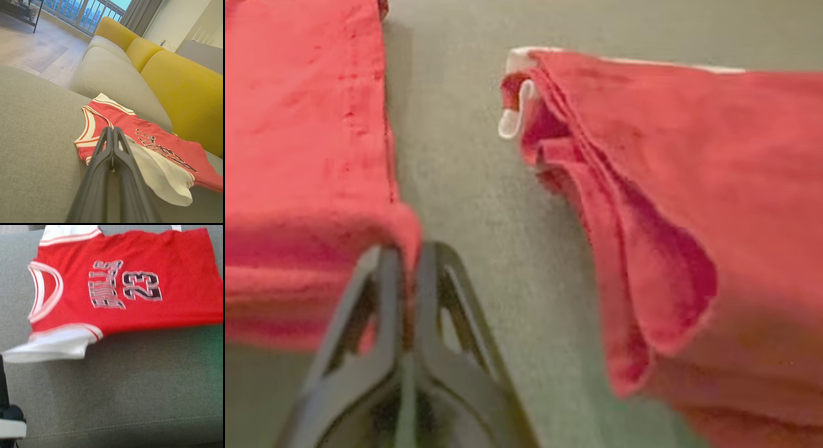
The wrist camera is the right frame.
> Tell me the distance between the camera and the spot at (604, 133). Roughly is fine. Reply in plain English.
Around 20 cm.
> Tell me whether the spot at (616, 221) is closer to the camera than the spot at (642, 95). Reply YES or NO.
YES.
> Okay, the spot at (771, 323) versus the spot at (247, 444): which one's closer to the camera? Reply in plain English.
The spot at (771, 323).
